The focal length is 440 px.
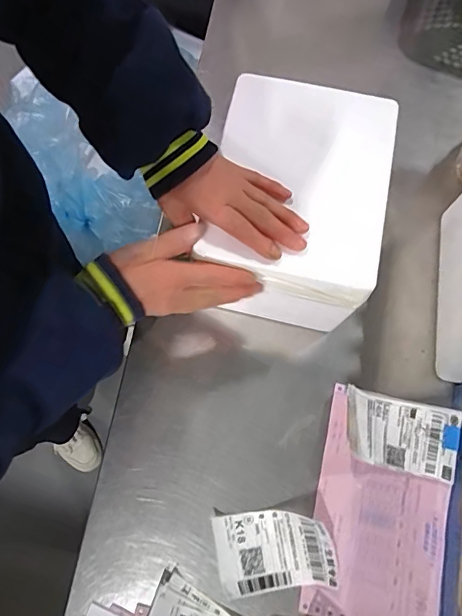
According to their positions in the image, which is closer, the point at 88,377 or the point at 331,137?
the point at 88,377

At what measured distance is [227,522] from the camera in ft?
1.50

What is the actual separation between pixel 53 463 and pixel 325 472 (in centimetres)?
95.7

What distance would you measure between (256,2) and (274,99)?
415 mm

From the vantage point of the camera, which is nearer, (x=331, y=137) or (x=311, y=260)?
(x=311, y=260)

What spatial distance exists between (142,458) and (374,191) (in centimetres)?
37.1

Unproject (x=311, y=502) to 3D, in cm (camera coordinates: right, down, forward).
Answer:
(8.6, 21.1, 47.0)

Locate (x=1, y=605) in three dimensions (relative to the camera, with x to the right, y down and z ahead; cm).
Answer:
(-56.3, 73.1, 101.3)

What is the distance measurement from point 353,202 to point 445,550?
36.5 cm

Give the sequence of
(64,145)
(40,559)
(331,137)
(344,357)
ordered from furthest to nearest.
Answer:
(40,559) → (64,145) → (344,357) → (331,137)

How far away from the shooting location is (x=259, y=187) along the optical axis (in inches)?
16.46

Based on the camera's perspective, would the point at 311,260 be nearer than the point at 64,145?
Yes

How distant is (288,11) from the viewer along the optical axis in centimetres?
72.6

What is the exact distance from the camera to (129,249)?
378 millimetres

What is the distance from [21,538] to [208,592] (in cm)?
87.9

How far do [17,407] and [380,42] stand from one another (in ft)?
2.38

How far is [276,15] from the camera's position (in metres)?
0.74

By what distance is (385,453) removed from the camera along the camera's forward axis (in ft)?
1.59

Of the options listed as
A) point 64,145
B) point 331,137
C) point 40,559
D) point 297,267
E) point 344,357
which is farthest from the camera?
point 40,559

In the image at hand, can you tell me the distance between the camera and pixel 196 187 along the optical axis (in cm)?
38.2

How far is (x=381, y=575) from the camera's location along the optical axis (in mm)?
454

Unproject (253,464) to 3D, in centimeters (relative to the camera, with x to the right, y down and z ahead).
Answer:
(2.5, 17.6, 48.5)

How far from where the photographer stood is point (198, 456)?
0.49 meters
